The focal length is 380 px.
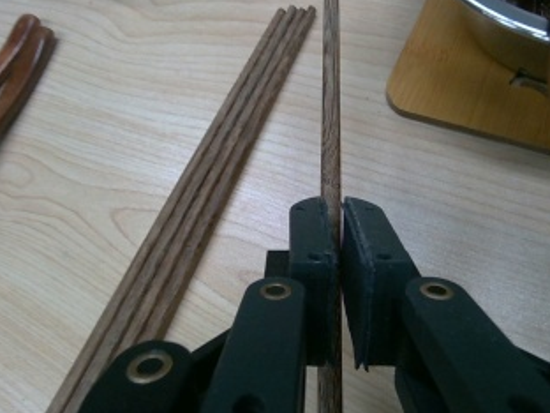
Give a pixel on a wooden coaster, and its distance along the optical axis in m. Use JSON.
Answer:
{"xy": [438, 90], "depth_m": 0.153}

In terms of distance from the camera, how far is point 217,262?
0.153 meters

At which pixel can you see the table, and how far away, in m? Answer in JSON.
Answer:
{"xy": [473, 232], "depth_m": 0.133}

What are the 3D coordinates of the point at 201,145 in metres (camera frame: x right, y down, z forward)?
(-0.032, -0.027, 0.170)

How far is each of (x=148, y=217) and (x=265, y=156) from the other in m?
0.057

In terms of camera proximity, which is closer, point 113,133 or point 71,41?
point 113,133

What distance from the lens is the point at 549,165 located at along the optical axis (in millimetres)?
135

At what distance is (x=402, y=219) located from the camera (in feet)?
0.462

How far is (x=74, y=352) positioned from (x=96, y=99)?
0.405 feet

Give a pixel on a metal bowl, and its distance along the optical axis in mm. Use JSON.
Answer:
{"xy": [508, 27], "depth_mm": 104}

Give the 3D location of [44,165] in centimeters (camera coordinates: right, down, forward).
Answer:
(-11.3, -2.0, 19.5)

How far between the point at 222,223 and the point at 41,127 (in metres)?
0.120

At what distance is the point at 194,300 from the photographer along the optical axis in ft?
0.489

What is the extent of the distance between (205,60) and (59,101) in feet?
0.272

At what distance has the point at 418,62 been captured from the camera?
16.0cm

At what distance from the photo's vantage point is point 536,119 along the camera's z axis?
138 mm

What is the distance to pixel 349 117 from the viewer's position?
0.163m

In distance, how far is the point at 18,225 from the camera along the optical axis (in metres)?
0.184

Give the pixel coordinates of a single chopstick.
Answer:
(330, 99)

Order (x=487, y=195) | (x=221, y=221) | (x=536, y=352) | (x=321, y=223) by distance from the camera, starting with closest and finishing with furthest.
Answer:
(x=321, y=223)
(x=536, y=352)
(x=487, y=195)
(x=221, y=221)

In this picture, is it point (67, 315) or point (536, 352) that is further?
point (67, 315)
